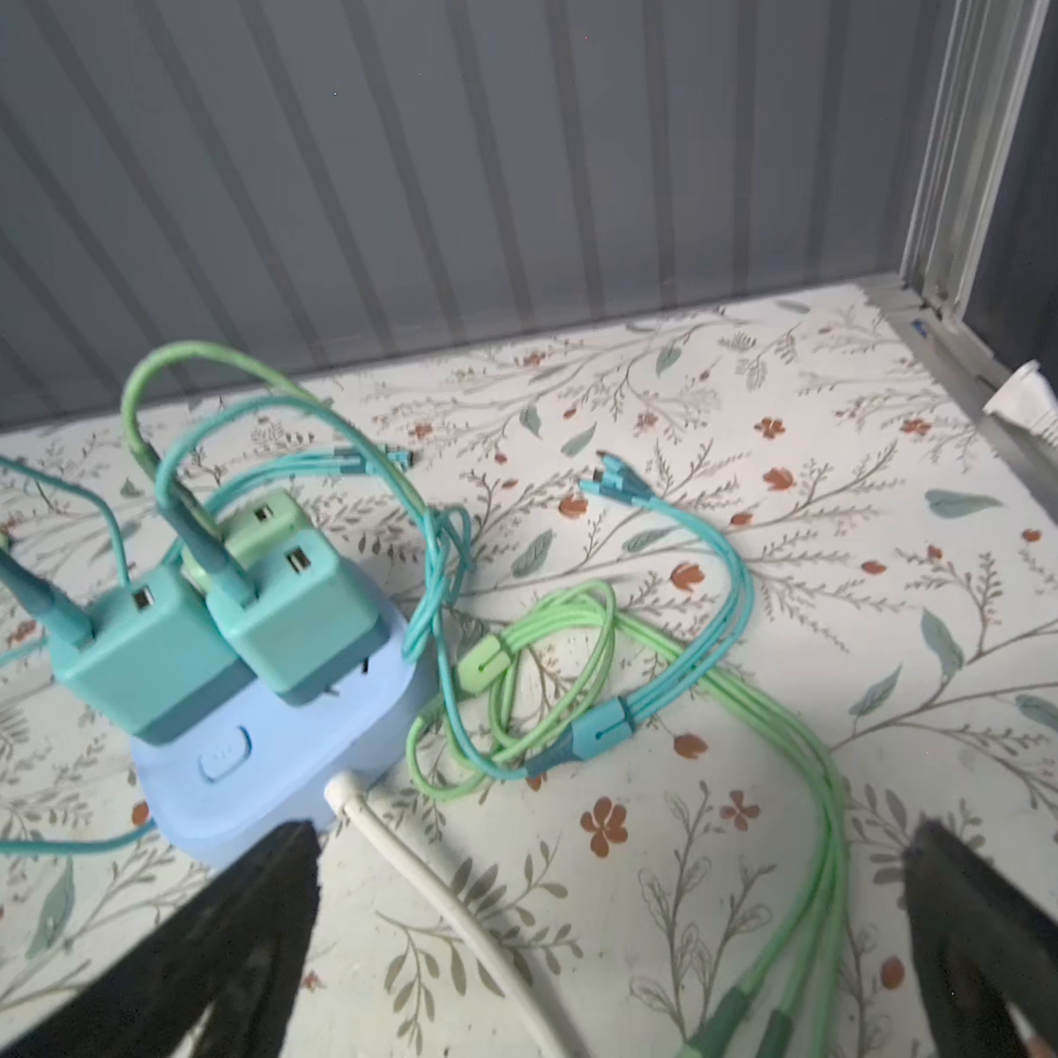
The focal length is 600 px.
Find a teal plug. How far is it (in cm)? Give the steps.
Position in the image: (157, 670)
Endpoints: (98, 598), (192, 723)
Apparent size = sqrt((192 - 98)**2 + (723 - 598)**2) = 156 px
Real size ~ 5.0 cm
Distance = focal length * real size / apparent size = 600 * 5.0 / 156 = 19.2 cm
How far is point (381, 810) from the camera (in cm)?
21.7
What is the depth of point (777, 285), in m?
0.469
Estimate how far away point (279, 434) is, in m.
0.394
